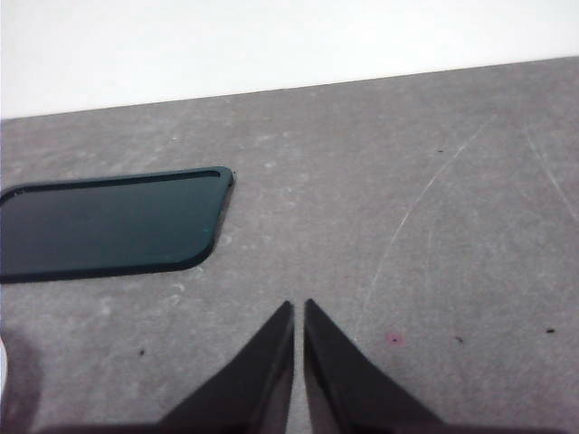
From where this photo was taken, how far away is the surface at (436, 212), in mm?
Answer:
about 350 millimeters
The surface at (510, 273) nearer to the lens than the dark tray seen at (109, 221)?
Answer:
yep
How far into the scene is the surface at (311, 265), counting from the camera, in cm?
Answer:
about 31.2 centimeters
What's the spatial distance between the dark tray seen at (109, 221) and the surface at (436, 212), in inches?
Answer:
about 11.9 inches
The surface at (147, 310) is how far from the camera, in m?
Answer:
about 0.293 meters
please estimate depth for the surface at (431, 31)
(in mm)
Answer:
about 632 millimeters
